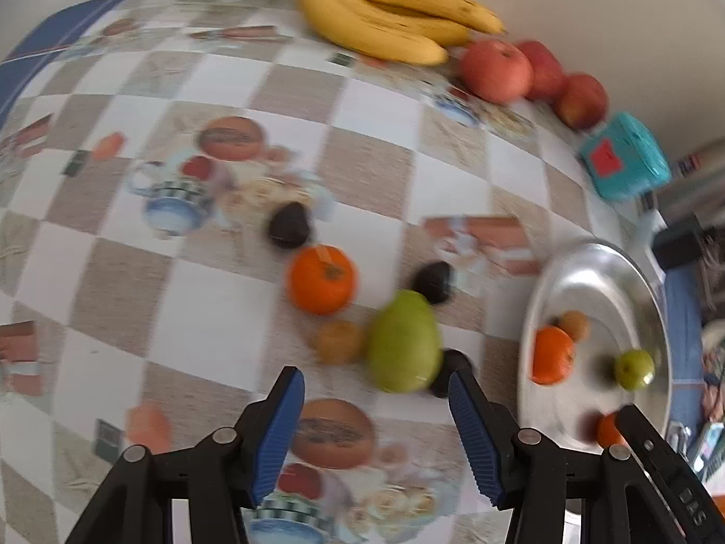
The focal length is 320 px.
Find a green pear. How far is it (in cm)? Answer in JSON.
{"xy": [404, 346], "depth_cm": 15.2}
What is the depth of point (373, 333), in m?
0.162
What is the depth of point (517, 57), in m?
0.230
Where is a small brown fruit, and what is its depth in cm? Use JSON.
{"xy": [573, 322], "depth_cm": 20.9}
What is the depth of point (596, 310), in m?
0.242
